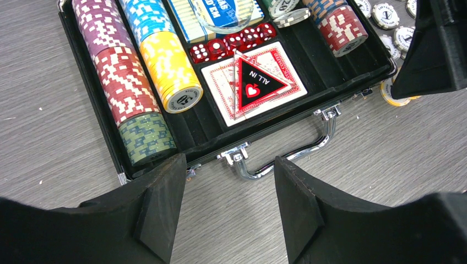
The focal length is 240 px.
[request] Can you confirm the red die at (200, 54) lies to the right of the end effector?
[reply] no
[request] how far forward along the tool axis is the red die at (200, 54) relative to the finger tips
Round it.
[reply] 13 centimeters
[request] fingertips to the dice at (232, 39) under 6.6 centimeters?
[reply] no
